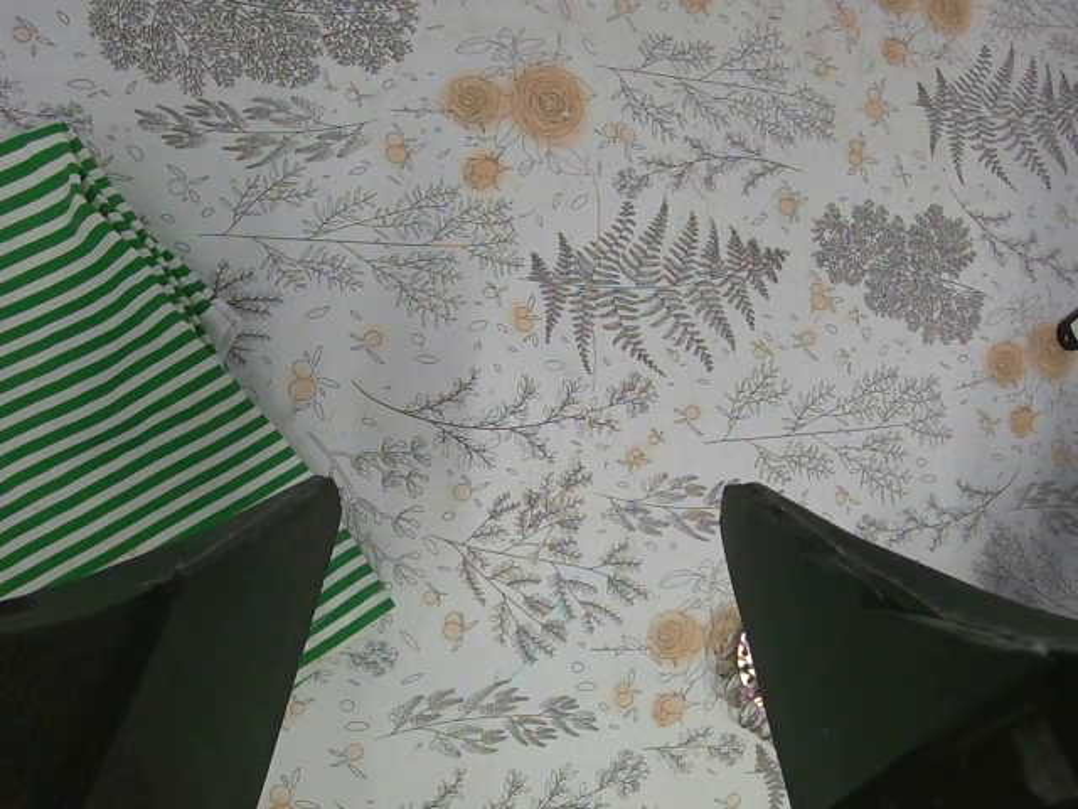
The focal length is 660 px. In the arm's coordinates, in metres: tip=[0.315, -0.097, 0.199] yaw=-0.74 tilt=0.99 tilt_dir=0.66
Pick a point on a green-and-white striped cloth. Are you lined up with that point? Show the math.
Green-and-white striped cloth: pixel (132, 445)
Spot straight below the gripper: (440, 482)
Gap right in the picture ≈ -0.138 m
Gap up in the picture ≈ 0.016 m
Picture right, in the arm's axes = (cos(yaw), sin(yaw)) = (cos(-0.74), sin(-0.74)) = (0.738, -0.674)
Picture up, in the arm's axes = (-sin(yaw), cos(yaw)) = (0.674, 0.738)
Move = gap right · picture right + gap up · picture up = -0.138 · (0.738, -0.674) + 0.016 · (0.674, 0.738) = (-0.091, 0.105) m
Target = tip + move = (0.315, -0.097) + (-0.091, 0.105) = (0.224, 0.008) m
Distance to move = √((-0.091)² + 0.105²) = 0.139 m
Lined up (within 0.02 m)? 0.139 ≥ 0.02, so no
